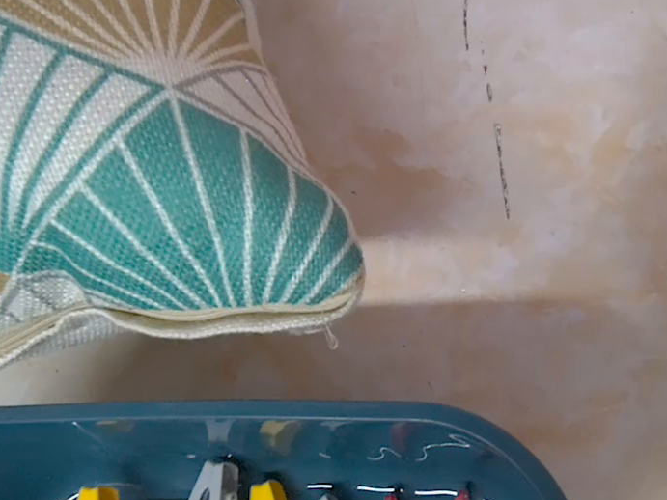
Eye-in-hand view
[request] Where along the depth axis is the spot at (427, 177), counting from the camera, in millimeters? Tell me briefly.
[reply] 291 mm.
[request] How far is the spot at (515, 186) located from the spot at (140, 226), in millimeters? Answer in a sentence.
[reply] My estimate is 158 mm.
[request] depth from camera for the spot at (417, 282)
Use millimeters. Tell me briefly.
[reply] Roughly 273 mm from the viewpoint.
